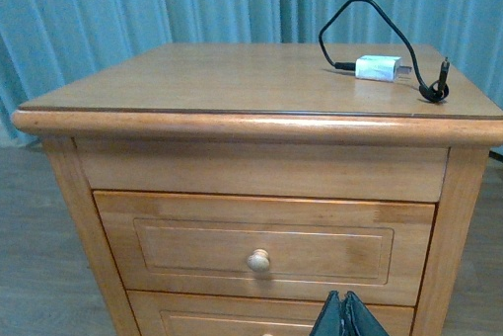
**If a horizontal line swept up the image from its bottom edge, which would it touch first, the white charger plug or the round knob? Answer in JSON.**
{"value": "the round knob"}

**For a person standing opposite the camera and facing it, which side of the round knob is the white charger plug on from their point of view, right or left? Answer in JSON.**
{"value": "left"}

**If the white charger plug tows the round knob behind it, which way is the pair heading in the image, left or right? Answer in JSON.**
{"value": "right"}

